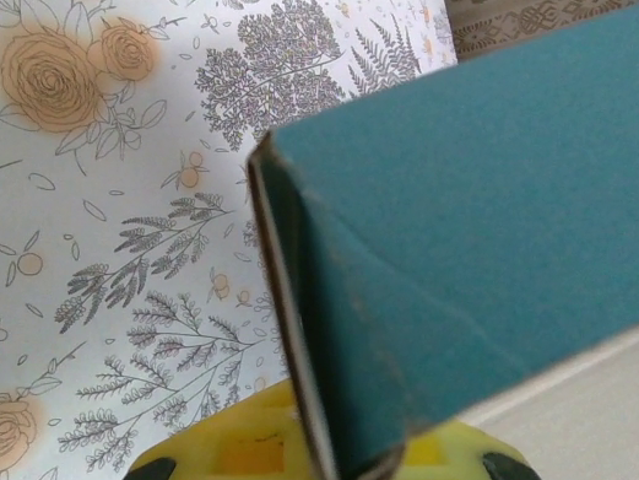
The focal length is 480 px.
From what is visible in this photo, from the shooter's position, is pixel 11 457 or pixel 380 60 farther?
pixel 380 60

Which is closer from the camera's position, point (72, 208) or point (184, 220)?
point (72, 208)

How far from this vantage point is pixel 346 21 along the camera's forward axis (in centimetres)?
38.1

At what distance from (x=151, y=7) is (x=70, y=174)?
0.323 feet

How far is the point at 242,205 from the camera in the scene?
284 millimetres

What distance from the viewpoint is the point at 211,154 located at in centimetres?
26.7

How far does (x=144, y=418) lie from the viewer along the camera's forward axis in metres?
0.229

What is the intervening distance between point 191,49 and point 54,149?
0.097 m

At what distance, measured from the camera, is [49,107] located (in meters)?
0.199

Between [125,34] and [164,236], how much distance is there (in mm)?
100

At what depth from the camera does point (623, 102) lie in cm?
6.0

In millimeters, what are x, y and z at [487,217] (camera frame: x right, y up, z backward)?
(19, 3, -55)

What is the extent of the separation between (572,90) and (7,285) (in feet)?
0.660

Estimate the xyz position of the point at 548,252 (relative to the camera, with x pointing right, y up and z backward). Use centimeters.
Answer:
(2.6, -0.1, -5.3)

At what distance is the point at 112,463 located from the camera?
216 mm

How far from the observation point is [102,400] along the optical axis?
0.213 meters

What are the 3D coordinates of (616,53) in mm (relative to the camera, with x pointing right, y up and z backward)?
(40, 25, -63)

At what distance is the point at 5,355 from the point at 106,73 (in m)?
0.129

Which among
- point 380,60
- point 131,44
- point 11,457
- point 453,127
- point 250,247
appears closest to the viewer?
point 453,127

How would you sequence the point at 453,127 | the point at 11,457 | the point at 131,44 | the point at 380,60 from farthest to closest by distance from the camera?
1. the point at 380,60
2. the point at 131,44
3. the point at 11,457
4. the point at 453,127

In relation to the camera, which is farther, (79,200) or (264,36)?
(264,36)

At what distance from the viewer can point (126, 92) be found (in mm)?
227
